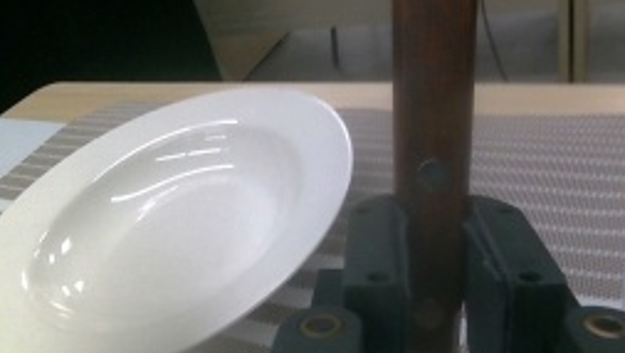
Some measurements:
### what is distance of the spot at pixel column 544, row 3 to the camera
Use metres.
1.311

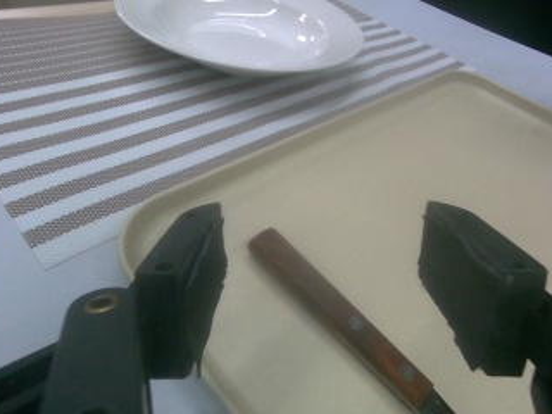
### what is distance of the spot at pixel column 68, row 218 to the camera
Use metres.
0.190

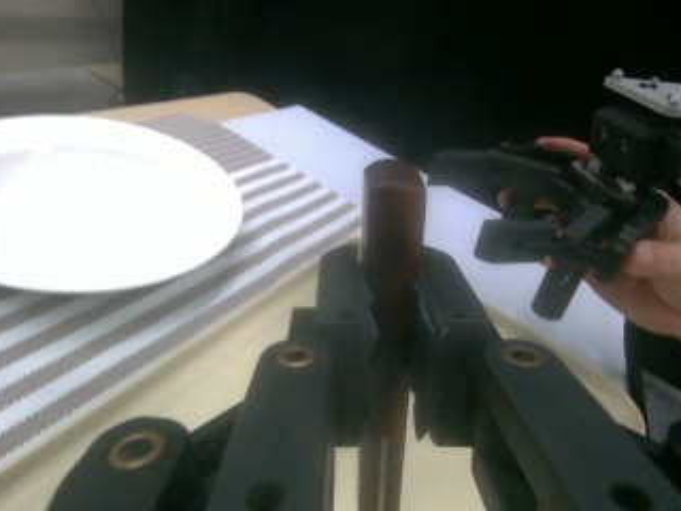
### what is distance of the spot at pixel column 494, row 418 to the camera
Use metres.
0.067

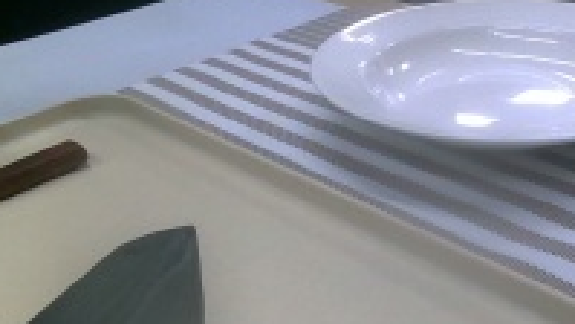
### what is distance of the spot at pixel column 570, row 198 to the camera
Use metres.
0.271

